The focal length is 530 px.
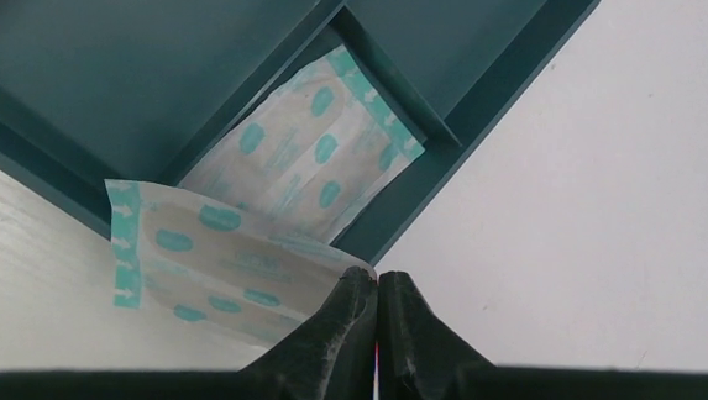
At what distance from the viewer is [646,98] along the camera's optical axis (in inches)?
11.40

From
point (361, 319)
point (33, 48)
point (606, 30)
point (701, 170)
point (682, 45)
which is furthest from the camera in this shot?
point (701, 170)

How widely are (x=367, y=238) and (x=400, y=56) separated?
77 millimetres

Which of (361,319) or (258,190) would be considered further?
(258,190)

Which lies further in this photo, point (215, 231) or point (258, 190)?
point (258, 190)

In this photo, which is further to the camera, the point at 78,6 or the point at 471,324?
the point at 471,324

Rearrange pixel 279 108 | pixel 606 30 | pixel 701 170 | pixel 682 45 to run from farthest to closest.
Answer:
pixel 701 170 > pixel 682 45 > pixel 606 30 > pixel 279 108

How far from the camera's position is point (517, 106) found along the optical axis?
0.254 m

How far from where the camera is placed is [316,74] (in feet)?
0.679

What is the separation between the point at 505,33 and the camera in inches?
9.44

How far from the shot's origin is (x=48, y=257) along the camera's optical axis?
18.8 centimetres

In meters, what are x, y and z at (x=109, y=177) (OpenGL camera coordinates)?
(-0.084, 0.008, -0.189)

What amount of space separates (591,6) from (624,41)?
0.065 meters

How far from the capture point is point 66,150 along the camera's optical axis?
0.181 meters

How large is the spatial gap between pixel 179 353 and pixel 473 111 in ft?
0.517

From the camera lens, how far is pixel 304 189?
219 mm

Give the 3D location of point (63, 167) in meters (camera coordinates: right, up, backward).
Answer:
(-0.096, 0.011, -0.181)

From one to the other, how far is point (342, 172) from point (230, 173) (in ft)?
0.152

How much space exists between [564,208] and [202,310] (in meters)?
0.199

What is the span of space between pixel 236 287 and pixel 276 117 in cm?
6.7

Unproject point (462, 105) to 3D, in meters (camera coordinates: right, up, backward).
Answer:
(0.049, 0.042, -0.235)

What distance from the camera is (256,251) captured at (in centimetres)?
17.9

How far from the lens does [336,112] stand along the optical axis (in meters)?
0.216
